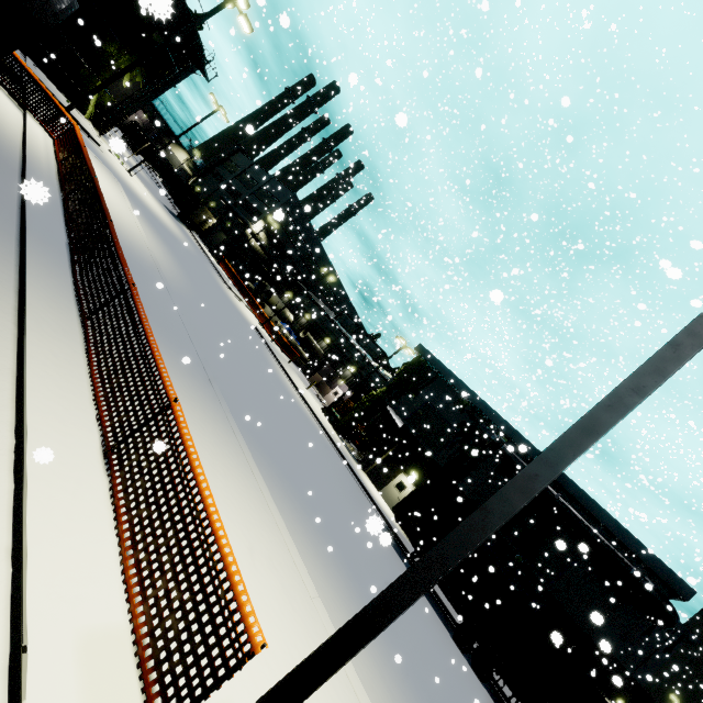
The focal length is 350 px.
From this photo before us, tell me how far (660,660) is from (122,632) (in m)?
58.0

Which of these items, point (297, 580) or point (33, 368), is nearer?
point (33, 368)

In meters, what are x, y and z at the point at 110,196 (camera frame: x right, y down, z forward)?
(-11.08, -7.14, 16.16)

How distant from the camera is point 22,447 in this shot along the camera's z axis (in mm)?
3590

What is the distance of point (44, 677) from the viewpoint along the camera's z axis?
97.0 inches

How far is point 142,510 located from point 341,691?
4.29 m

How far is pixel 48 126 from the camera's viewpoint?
1496 centimetres

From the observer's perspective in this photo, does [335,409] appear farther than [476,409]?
Yes

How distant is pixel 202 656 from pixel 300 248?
191ft

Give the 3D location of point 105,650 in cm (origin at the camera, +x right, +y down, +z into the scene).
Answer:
(-204, 248, 292)

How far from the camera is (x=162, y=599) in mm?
3307

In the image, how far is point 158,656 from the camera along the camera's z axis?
10.1 ft

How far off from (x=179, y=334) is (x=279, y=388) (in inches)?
462

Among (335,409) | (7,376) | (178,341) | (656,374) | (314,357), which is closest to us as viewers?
(656,374)

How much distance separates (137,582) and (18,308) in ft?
14.6

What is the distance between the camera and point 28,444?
3.61 m

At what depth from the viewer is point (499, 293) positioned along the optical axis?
13.2 ft

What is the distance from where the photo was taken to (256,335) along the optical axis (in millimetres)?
31125

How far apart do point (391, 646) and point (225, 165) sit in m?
73.3

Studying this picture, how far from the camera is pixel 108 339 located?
5719 mm

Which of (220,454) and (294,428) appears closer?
(220,454)

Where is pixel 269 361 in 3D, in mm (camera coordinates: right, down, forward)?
(-6202, 791, 26641)

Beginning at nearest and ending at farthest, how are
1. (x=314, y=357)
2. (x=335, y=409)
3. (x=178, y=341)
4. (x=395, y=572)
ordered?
(x=178, y=341)
(x=395, y=572)
(x=335, y=409)
(x=314, y=357)
